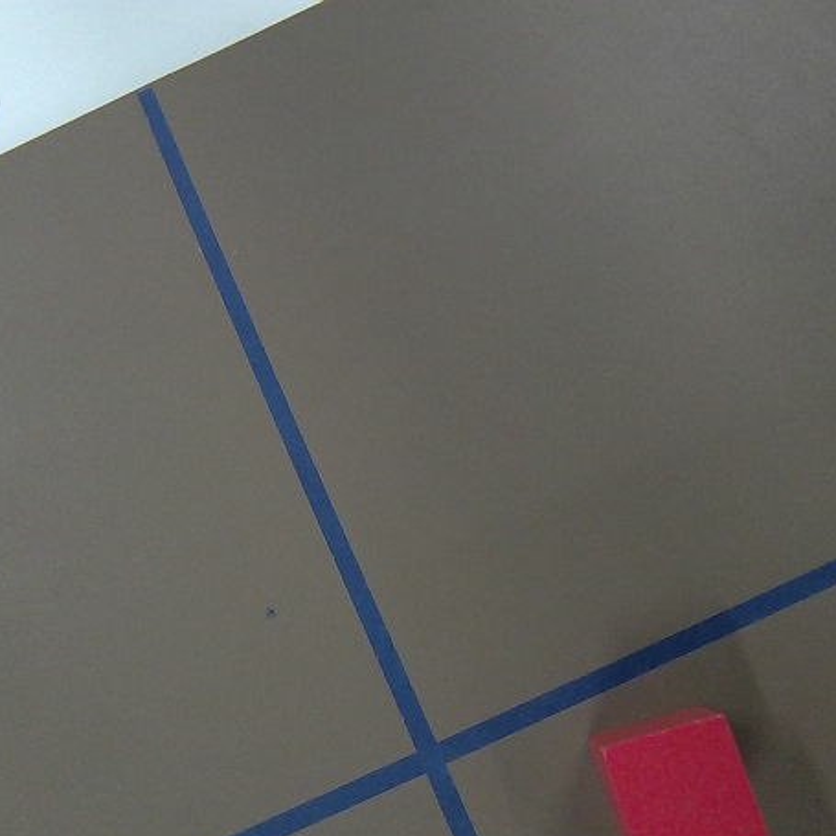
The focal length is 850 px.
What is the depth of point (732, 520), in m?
0.40
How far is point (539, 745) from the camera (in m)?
0.39
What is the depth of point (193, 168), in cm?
48.4
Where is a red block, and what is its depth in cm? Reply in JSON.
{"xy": [675, 776], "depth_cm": 33.5}
